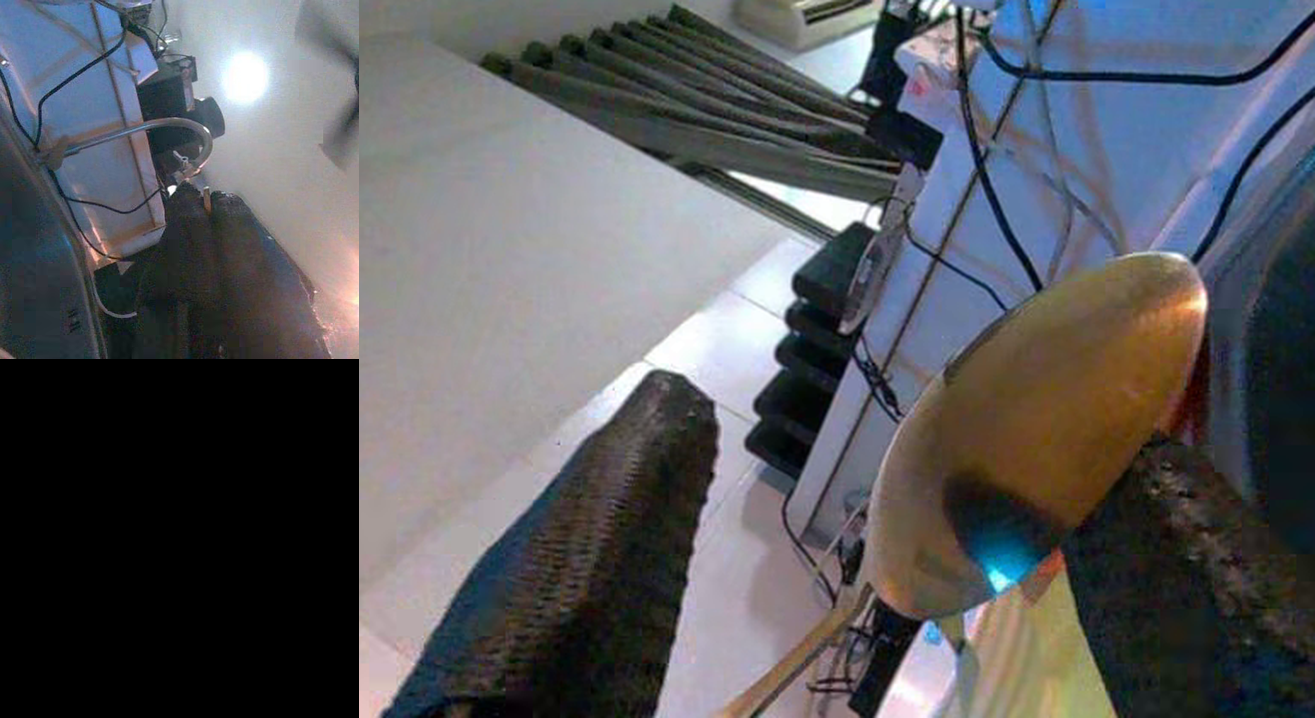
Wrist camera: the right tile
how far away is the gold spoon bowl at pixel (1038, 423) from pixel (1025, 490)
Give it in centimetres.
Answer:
0.9 centimeters
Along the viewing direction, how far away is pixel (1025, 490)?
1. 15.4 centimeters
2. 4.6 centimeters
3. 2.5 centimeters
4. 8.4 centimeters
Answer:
4
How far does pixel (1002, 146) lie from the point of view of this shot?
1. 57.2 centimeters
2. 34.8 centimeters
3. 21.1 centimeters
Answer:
1
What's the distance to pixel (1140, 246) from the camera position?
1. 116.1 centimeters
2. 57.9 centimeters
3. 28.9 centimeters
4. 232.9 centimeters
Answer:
2
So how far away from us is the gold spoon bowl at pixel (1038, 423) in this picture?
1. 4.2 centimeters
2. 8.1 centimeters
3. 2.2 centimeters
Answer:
2
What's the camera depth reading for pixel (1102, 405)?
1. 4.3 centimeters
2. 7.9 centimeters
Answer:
2
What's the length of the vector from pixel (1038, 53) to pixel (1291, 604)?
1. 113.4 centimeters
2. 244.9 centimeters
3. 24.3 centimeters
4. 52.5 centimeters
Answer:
4
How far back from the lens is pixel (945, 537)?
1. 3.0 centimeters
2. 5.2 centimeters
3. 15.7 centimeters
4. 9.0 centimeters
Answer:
4
